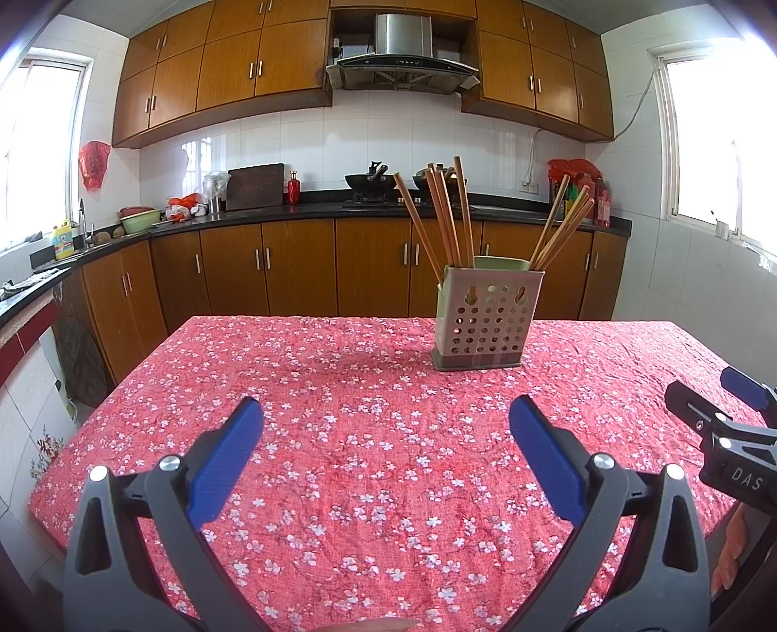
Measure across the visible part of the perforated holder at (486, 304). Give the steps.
Actual size ≈ 15.4 cm
Opposite edges: (482, 368), (493, 256)
Size in the image = sqrt((493 - 482)^2 + (368 - 256)^2) = 113 px
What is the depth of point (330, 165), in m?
1.756
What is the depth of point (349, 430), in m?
0.287
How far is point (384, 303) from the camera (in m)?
1.576
